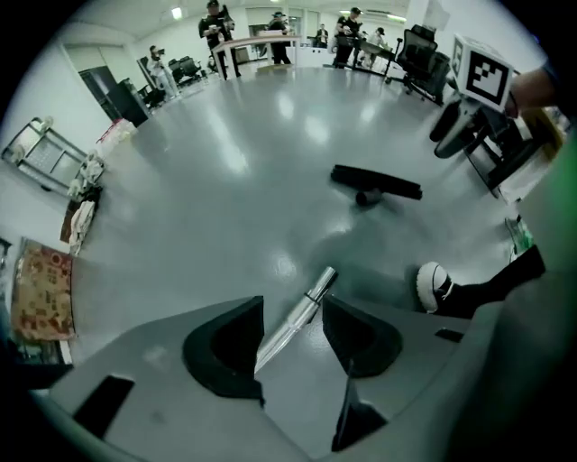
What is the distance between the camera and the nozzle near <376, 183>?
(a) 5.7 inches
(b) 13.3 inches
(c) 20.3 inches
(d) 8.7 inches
b
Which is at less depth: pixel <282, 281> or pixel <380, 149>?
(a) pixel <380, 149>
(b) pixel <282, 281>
b
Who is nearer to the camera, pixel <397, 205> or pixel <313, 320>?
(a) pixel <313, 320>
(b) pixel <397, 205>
a
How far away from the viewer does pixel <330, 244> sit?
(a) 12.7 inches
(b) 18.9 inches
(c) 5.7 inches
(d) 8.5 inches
a
